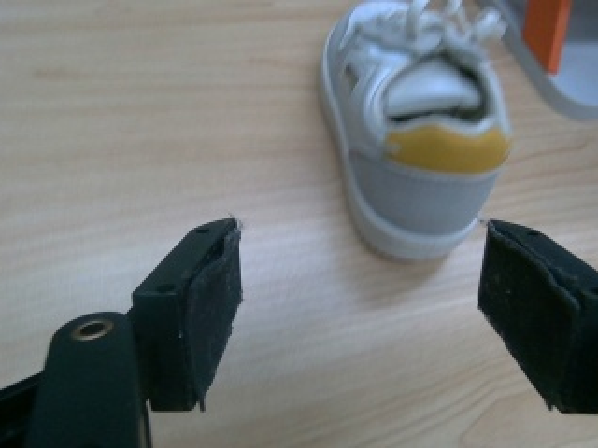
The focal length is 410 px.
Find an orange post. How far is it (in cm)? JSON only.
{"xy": [544, 36], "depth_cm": 25.7}
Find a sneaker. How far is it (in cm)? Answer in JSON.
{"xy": [412, 103], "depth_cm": 16.2}
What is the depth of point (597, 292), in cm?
7.0
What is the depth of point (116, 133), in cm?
20.8
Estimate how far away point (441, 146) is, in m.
0.15
